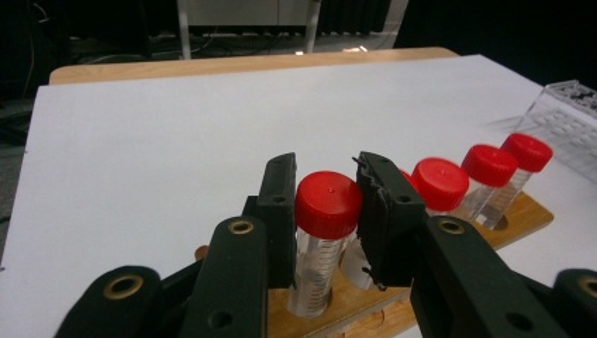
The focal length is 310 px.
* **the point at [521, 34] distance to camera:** 109.5 cm.
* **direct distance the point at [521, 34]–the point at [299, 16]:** 115.7 cm.
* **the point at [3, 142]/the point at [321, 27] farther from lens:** The point at [321, 27].
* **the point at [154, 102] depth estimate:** 36.4 cm.
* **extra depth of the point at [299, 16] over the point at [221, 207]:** 155.1 cm.
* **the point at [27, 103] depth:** 120.7 cm.
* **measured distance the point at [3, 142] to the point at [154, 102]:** 121.9 cm.
